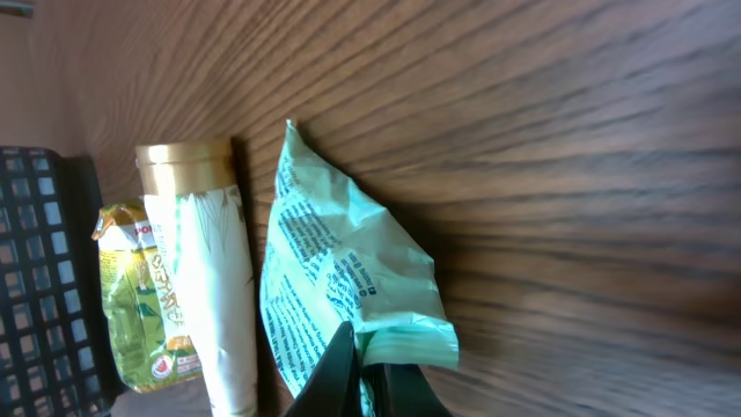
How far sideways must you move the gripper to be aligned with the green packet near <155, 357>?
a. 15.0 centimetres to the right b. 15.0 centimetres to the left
b. 15.0 centimetres to the left
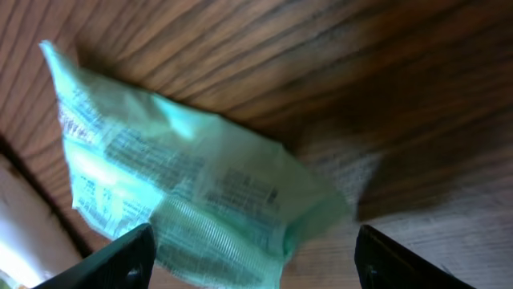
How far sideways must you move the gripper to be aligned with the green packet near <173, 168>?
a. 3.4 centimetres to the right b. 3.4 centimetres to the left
b. 3.4 centimetres to the left
